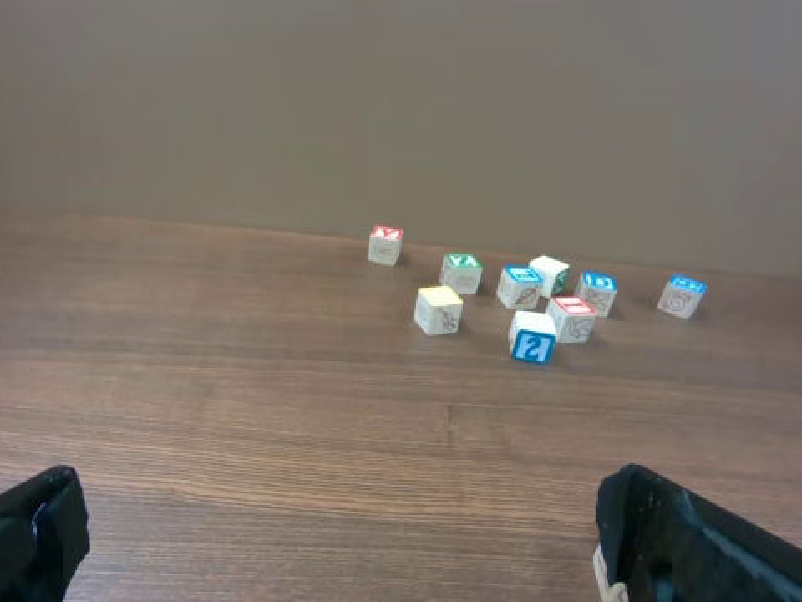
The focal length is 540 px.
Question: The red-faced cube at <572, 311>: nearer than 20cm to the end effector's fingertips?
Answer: No

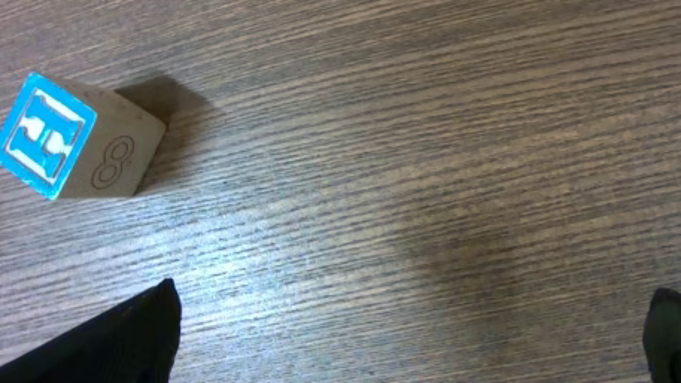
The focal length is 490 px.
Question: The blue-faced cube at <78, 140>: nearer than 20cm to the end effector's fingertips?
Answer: Yes

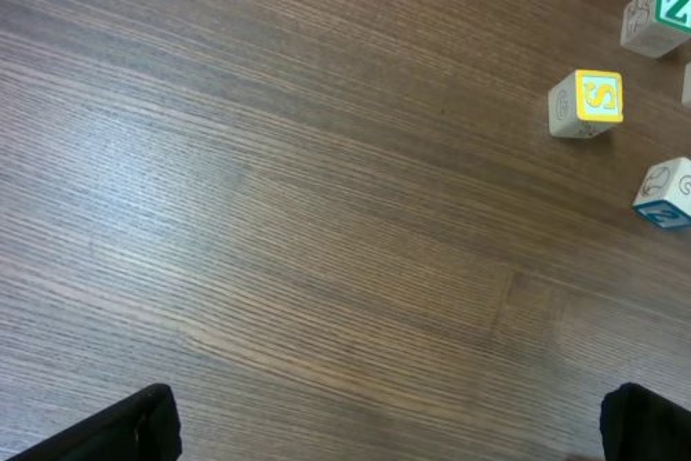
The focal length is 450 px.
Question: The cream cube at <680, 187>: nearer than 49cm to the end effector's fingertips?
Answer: Yes

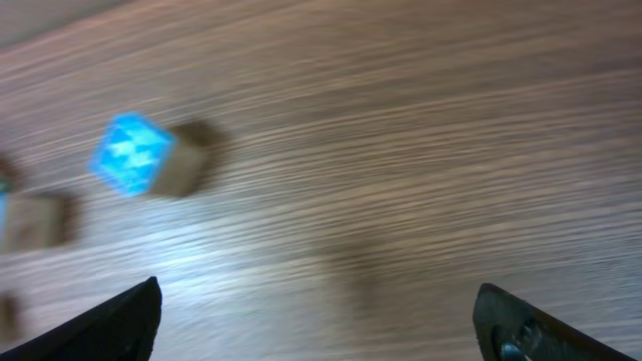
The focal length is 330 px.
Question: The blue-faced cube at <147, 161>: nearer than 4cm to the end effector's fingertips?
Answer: No

